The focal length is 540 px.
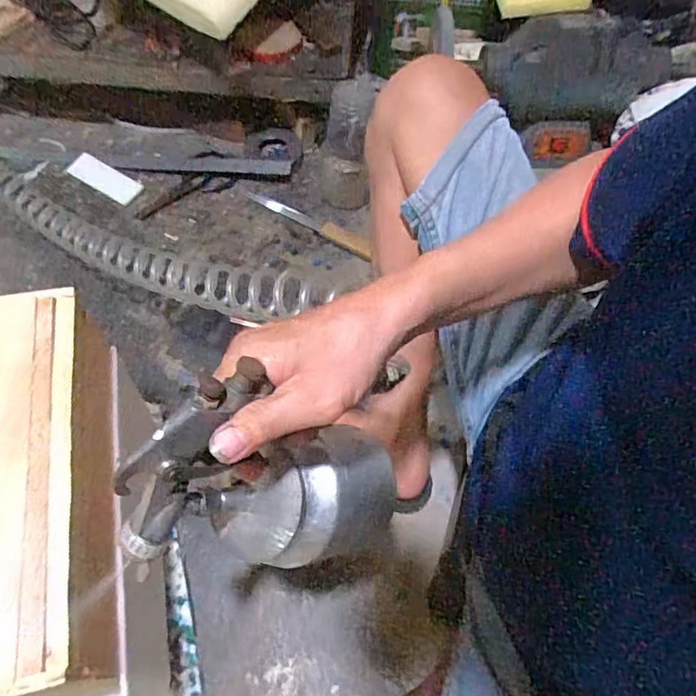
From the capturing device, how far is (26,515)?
367mm

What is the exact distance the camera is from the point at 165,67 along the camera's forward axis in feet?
2.940

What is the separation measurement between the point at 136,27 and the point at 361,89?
419mm

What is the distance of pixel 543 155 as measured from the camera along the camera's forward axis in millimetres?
951

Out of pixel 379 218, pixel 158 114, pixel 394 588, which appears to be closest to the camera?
pixel 379 218

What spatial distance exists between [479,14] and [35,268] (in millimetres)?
913

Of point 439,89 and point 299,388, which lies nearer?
point 299,388

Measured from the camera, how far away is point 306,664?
0.611 meters

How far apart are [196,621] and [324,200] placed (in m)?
0.687

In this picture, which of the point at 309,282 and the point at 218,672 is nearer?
the point at 218,672

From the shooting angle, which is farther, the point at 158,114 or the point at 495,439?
the point at 158,114

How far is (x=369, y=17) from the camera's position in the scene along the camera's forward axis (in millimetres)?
1027

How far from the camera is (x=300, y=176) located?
3.278 ft

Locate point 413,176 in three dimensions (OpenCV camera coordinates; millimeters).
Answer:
(63, -167, 525)

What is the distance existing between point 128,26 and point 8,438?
0.818 m

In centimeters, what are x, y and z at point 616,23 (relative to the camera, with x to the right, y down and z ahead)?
(42.0, -51.0, 85.3)

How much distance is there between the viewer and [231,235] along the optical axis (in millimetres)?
925

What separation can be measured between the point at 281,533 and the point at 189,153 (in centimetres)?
88.5

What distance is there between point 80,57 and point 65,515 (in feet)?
2.714

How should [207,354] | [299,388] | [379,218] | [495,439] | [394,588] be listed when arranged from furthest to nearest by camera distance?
1. [207,354]
2. [394,588]
3. [379,218]
4. [495,439]
5. [299,388]

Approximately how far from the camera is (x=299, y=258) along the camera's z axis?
0.924 m

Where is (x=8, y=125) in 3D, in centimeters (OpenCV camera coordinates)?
(-67.6, -44.3, 105.0)

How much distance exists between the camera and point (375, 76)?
3.674 ft
